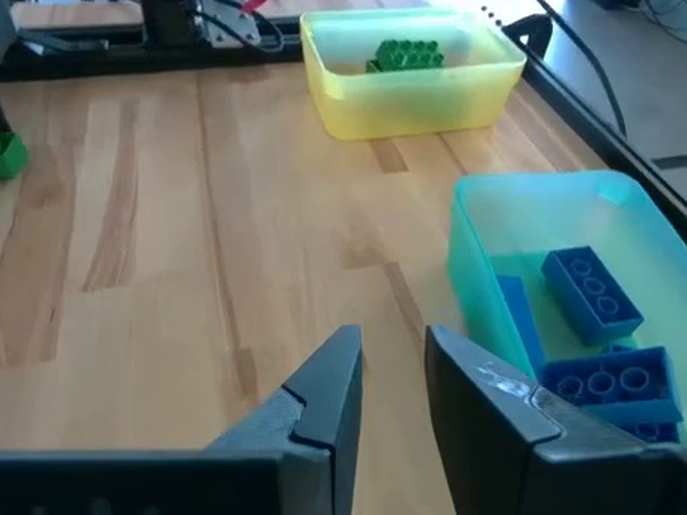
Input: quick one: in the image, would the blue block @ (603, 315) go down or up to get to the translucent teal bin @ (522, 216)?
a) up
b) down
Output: a
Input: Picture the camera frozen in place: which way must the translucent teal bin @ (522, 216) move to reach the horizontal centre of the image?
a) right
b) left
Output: b
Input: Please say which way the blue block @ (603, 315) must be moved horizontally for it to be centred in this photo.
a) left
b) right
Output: a
